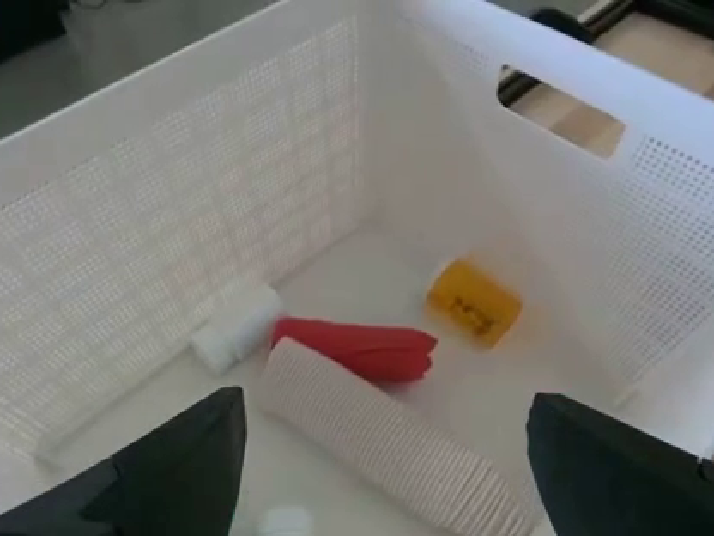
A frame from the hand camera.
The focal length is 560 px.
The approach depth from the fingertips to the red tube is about 25.5 centimeters.
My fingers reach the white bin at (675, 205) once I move 16.5 centimeters to the right, 1.1 centimeters up and 19.2 centimeters forward.
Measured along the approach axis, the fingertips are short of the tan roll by 21.7 centimeters.
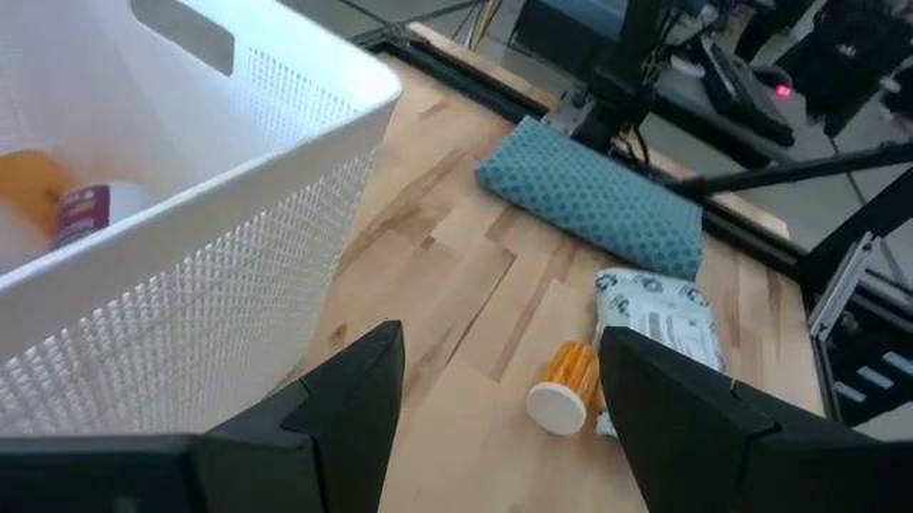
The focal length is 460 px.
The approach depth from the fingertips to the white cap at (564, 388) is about 20.1 centimeters.
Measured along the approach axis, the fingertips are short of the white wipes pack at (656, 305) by 32.8 centimeters.
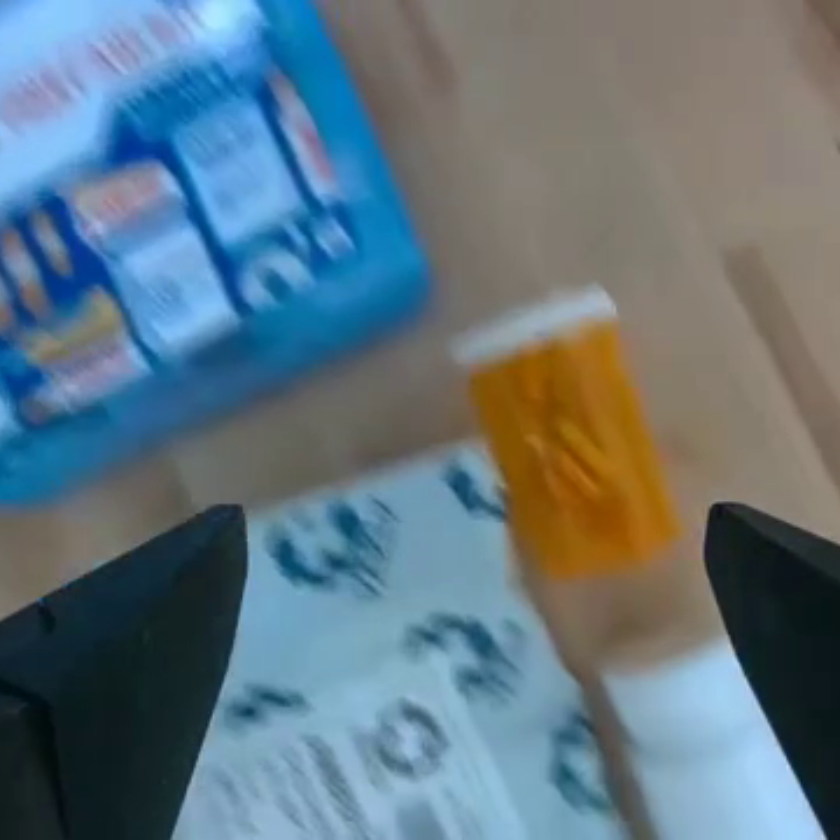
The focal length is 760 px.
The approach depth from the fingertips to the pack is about 5.6 centimeters.
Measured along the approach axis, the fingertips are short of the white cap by 8.5 centimeters.
